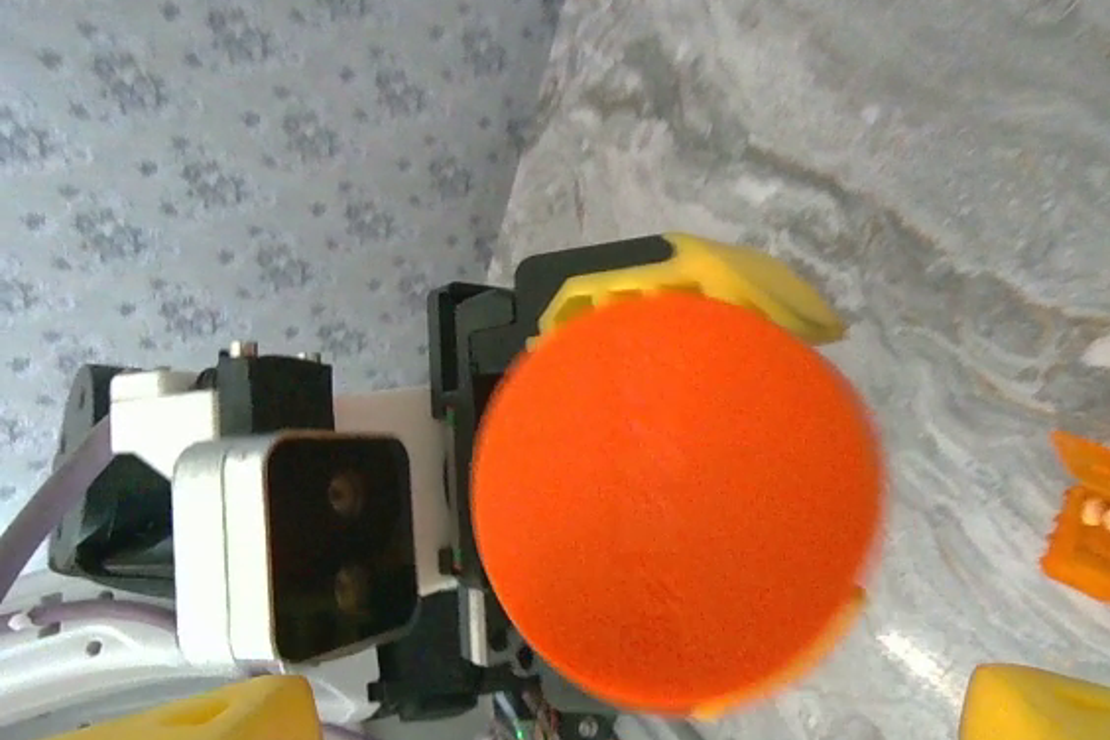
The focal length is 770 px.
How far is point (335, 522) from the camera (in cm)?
14.3
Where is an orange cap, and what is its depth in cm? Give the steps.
Position in the image: (679, 479)
Endpoints: (621, 706), (722, 303)
Size in the image = sqrt((722 - 621)**2 + (706 - 303)**2) = 415 px
Actual size ~ 4.7 cm
Depth = focal length * actual size / size in the image = 770 * 4.7 / 415 = 8.7 cm
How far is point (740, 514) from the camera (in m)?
0.083
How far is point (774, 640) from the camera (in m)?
0.082
